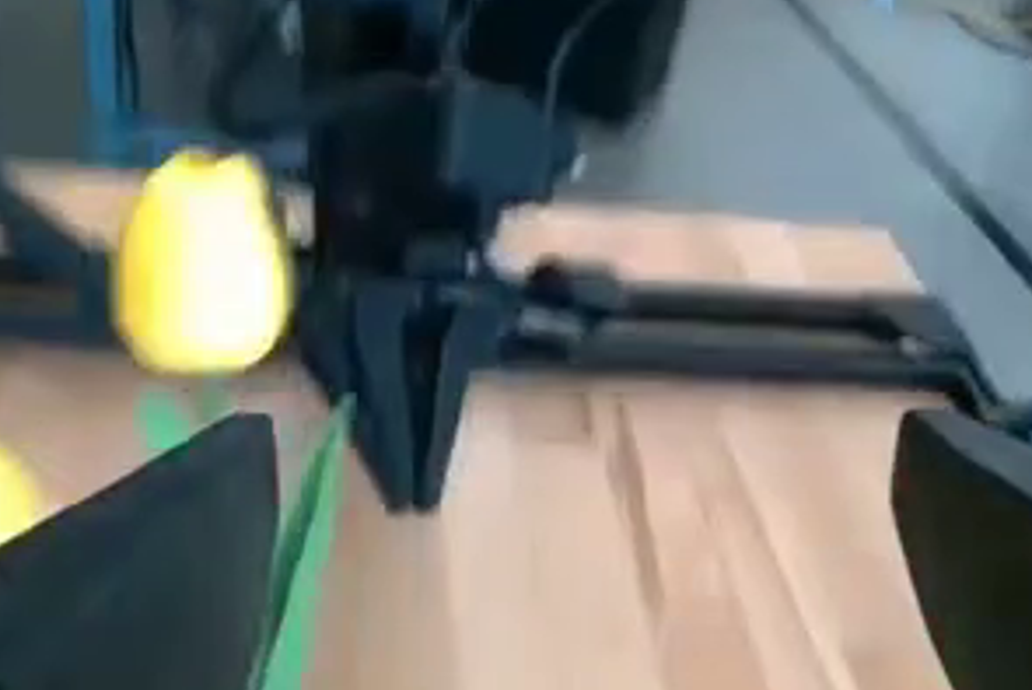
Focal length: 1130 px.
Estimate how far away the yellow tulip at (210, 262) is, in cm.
23.2
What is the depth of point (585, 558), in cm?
58.1
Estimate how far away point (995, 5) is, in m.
3.944
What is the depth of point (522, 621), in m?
0.544
